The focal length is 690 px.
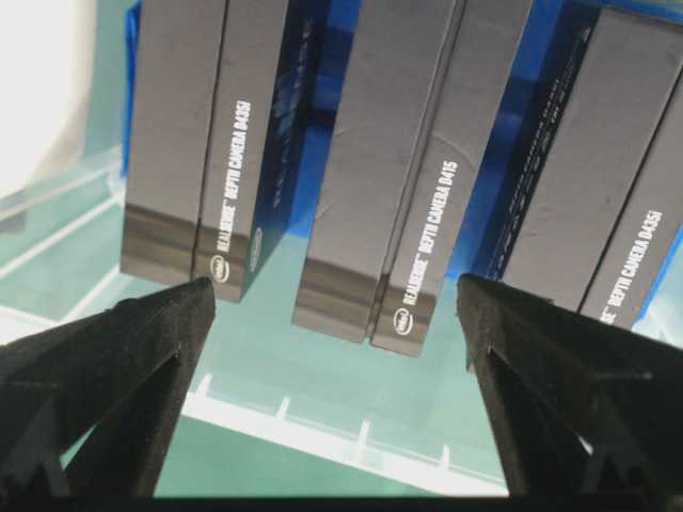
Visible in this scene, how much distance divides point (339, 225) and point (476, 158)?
0.184 feet

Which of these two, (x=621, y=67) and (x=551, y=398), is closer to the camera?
(x=551, y=398)

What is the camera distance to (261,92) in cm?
24.9

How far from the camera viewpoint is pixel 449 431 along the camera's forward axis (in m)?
0.268

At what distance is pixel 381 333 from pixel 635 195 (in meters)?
0.106

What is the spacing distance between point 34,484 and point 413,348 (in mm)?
207

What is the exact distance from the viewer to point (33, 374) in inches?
3.63

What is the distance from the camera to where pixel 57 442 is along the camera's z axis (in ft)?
0.274

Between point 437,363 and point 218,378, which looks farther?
point 437,363

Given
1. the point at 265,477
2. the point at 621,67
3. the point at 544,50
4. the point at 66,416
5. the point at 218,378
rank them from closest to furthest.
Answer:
the point at 66,416
the point at 621,67
the point at 218,378
the point at 544,50
the point at 265,477

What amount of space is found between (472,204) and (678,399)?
0.265m

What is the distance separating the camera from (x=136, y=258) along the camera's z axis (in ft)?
0.928

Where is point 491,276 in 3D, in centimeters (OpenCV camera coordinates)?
(6.3, 0.5, 28.6)

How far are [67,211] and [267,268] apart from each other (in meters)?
0.098

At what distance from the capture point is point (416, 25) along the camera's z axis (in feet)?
0.750

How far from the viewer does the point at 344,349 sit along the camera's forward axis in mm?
309

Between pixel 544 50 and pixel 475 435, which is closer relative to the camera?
pixel 475 435

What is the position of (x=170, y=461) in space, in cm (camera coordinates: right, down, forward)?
(-11.6, 13.6, 48.0)

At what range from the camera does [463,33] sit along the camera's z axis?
228 mm

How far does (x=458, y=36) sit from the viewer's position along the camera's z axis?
22.8 cm

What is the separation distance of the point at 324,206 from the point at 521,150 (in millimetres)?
106

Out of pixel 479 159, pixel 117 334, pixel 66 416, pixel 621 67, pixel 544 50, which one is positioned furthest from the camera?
pixel 544 50

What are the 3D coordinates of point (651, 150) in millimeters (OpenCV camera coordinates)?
(104, -38, 231)
